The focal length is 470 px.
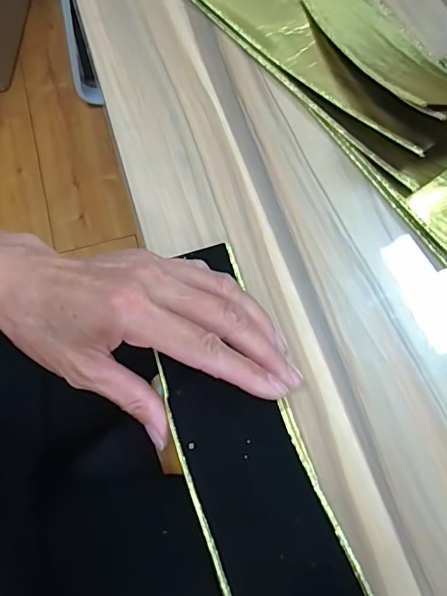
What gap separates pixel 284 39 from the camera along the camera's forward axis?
0.338 m

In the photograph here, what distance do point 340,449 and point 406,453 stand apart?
0.112 feet

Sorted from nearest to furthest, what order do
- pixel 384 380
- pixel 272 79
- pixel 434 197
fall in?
pixel 384 380 < pixel 434 197 < pixel 272 79

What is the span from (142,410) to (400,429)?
133 millimetres

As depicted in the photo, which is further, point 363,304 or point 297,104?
point 297,104

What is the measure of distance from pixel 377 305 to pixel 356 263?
2.8cm

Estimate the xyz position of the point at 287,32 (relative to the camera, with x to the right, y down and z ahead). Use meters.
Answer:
(0.048, -0.198, 0.341)

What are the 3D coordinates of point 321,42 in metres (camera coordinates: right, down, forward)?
(0.071, -0.187, 0.336)

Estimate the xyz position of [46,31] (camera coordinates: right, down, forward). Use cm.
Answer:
(-55.1, -83.1, 136.0)

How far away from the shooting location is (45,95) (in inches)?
48.51

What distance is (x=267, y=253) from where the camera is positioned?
0.286 m

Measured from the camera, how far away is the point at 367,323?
0.920ft

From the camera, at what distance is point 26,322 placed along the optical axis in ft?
0.736

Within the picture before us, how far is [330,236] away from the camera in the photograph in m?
0.300

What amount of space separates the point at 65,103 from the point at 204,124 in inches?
43.53

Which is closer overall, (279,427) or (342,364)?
(279,427)

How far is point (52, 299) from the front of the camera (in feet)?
0.726

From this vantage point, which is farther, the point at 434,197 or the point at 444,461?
the point at 434,197

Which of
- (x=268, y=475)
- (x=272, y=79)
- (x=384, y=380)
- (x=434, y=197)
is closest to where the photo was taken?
(x=268, y=475)

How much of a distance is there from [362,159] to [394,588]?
0.235 metres

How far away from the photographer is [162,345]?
21.7 cm

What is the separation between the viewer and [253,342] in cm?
23.7

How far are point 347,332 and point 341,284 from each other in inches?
1.17
